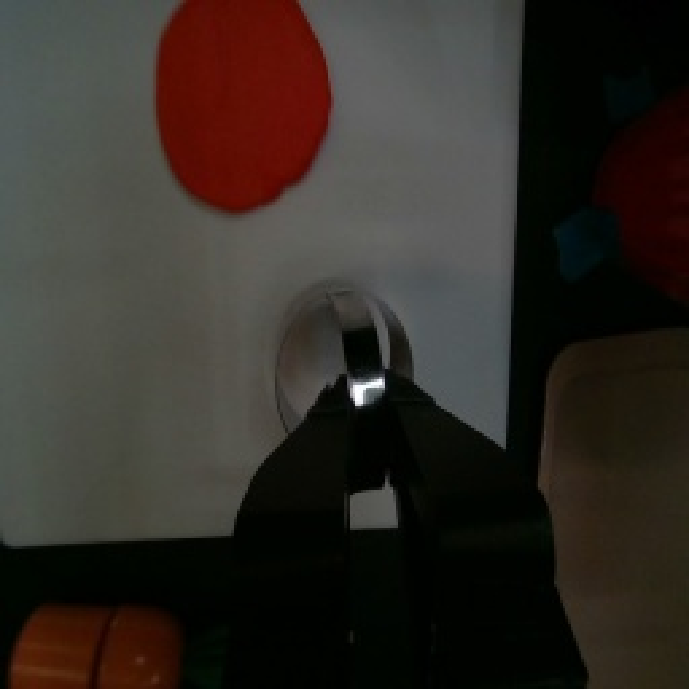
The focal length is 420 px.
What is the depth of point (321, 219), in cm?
21.5
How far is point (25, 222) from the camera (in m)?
0.21
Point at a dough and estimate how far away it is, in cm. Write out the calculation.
Pixel: (243, 103)
Endpoints: (157, 106), (329, 106)
Apparent size = 329 - 157 = 172 px
Physical size ~ 8.3 cm
Depth = focal length * physical size / apparent size = 420 * 8.3 / 172 = 20.3 cm
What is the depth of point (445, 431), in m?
0.10
